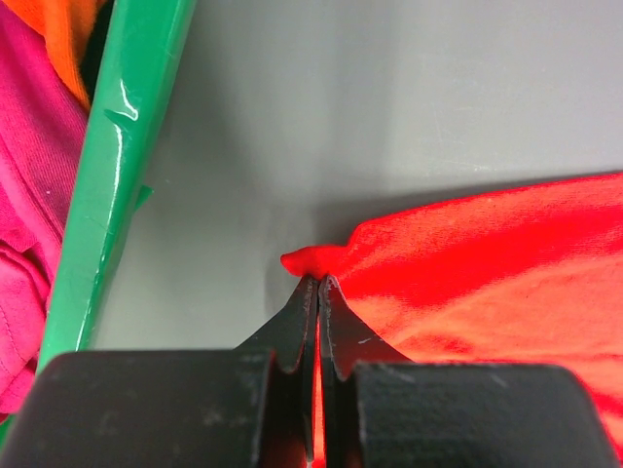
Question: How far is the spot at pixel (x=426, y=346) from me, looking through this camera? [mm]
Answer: About 197 millimetres.

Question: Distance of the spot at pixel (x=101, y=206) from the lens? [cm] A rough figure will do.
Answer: 9 centimetres from the camera.

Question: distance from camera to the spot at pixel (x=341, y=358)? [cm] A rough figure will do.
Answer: Looks like 7 centimetres.

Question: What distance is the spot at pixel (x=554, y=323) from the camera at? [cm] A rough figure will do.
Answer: Estimated at 19 centimetres.

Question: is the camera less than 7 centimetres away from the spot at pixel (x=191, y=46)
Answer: no

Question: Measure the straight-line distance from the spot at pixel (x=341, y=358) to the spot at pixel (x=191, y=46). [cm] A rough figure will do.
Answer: roughly 11 centimetres

